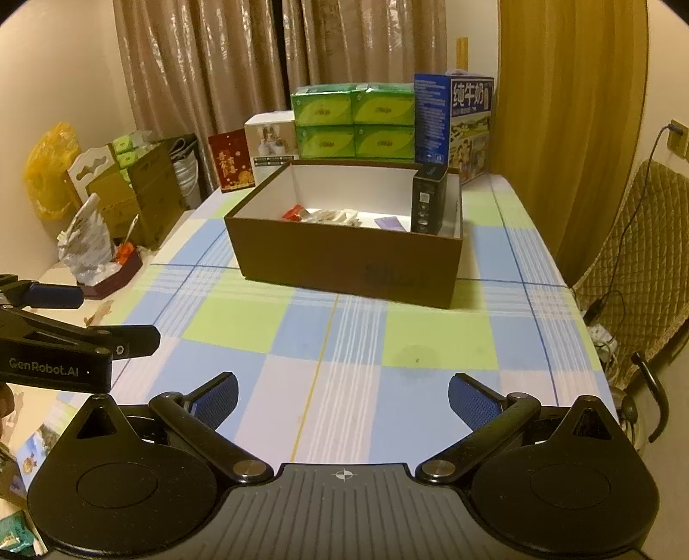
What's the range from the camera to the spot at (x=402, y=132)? I'd say 24.5 in.
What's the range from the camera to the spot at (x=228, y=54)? I'd say 47.3 in.
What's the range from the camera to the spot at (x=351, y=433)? I'd say 12.3 in.
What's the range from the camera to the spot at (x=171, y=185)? I'd say 51.7 in.
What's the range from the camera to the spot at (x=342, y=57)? I'd say 49.3 in.
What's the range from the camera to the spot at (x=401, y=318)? I'd say 17.1 in.
